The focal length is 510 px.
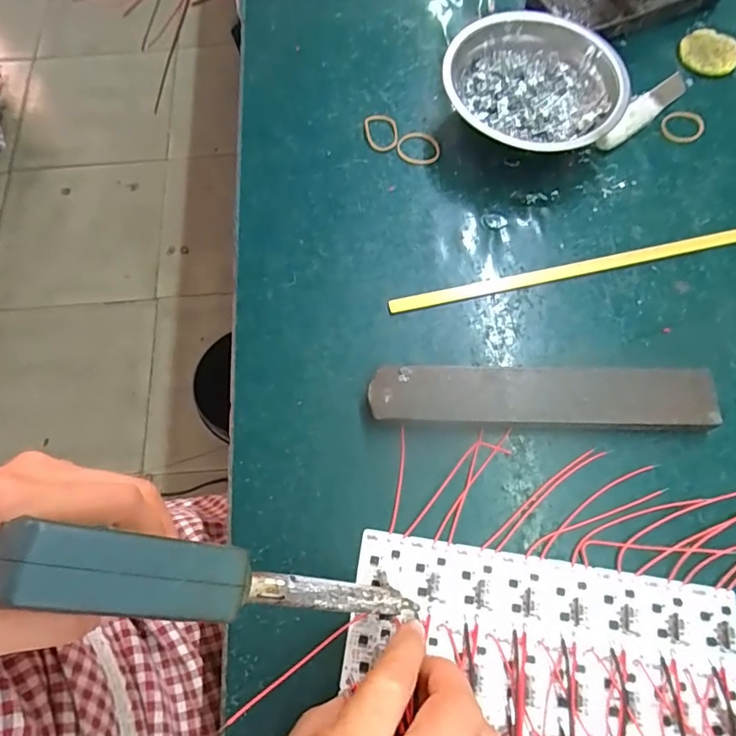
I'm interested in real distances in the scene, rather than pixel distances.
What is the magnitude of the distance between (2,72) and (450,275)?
1669mm

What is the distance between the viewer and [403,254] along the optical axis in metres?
0.351

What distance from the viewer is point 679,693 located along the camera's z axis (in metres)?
0.259

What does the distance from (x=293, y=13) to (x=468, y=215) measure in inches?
9.72

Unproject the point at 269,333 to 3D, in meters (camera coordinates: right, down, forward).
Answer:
(-0.064, -0.022, 0.333)

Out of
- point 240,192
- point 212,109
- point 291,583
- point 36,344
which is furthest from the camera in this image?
point 212,109

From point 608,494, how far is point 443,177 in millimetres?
242

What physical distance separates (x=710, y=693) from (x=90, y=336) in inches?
48.06

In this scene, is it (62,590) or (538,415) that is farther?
(538,415)

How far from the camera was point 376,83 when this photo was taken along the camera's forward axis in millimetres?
399

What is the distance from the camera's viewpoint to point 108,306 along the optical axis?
3.830ft

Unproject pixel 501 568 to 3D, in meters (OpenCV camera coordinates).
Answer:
(0.074, 0.110, 0.280)

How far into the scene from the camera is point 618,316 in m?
0.333

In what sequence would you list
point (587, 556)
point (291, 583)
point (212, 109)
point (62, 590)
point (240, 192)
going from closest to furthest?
point (62, 590) < point (291, 583) < point (587, 556) < point (240, 192) < point (212, 109)

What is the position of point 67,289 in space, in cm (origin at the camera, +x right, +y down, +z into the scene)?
(-71.5, -18.6, 120.7)

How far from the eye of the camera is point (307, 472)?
11.84 inches

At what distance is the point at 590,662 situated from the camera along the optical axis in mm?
263

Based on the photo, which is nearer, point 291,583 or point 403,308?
point 291,583

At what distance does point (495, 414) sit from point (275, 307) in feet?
0.518

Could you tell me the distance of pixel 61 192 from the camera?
4.356ft

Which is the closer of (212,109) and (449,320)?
(449,320)

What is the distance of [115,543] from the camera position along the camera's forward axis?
0.579 ft

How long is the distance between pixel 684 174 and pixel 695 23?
0.154m
